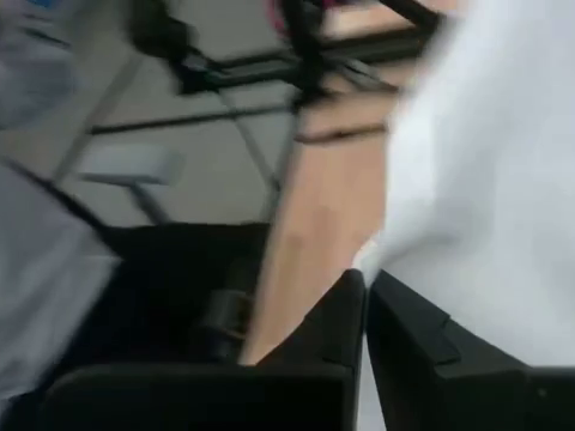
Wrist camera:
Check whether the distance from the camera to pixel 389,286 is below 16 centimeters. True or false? true
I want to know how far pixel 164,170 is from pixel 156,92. approximately 183.7 centimeters
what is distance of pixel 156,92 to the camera approximately 259.5 centimeters
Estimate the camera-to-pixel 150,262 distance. approximately 65.1 centimeters
